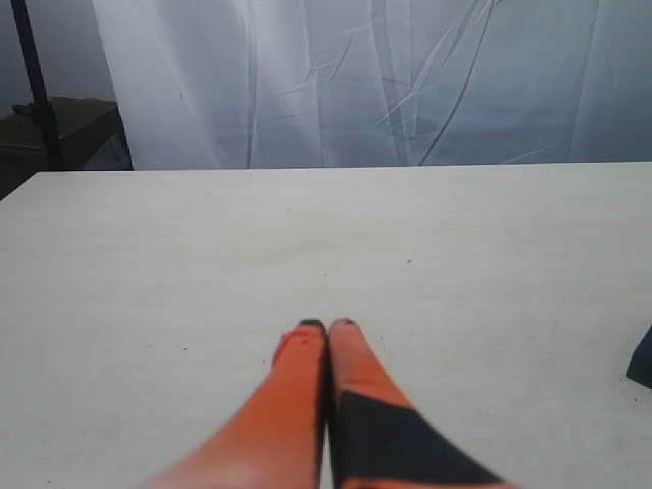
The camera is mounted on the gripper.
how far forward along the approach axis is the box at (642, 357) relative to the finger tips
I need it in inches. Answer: 7.7 inches along the approach axis.
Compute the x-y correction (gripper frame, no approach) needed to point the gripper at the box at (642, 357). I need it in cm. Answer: Move 21.9 centimeters to the right and 13.9 centimeters down.
